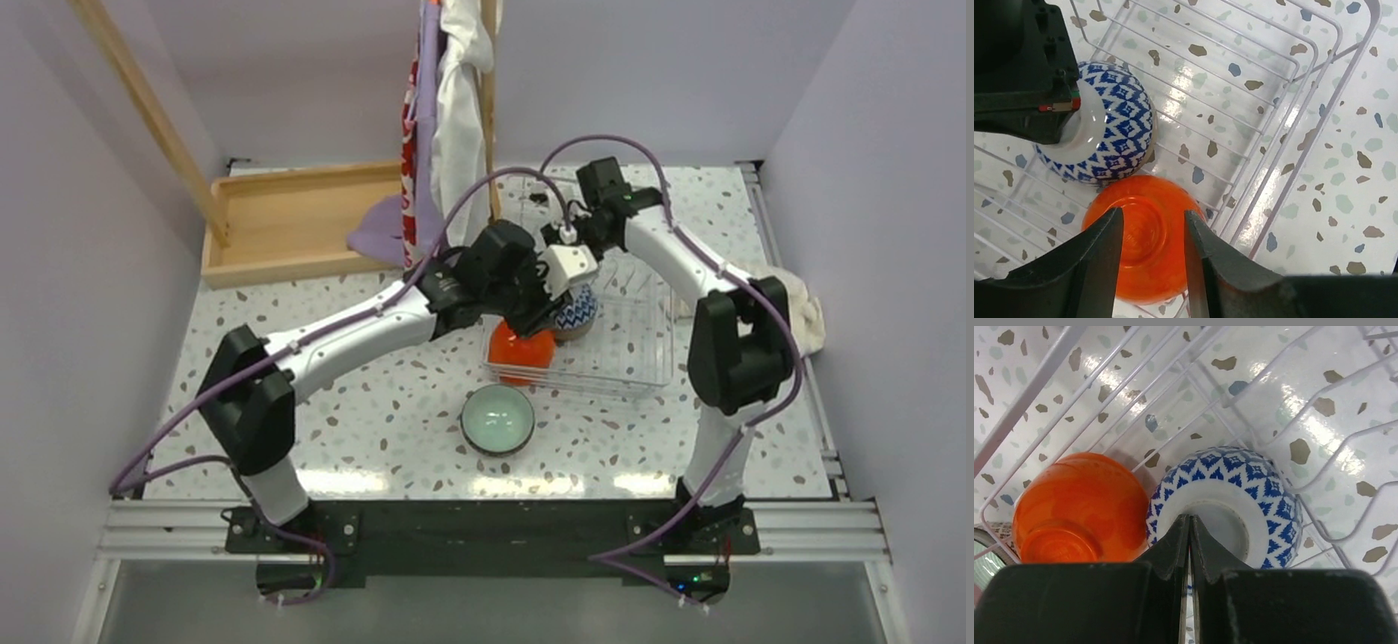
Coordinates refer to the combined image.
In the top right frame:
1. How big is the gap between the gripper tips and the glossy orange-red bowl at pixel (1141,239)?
around 6.7 centimeters
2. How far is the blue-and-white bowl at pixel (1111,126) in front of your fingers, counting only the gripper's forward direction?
around 9.6 centimeters
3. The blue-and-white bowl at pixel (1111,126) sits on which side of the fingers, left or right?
left
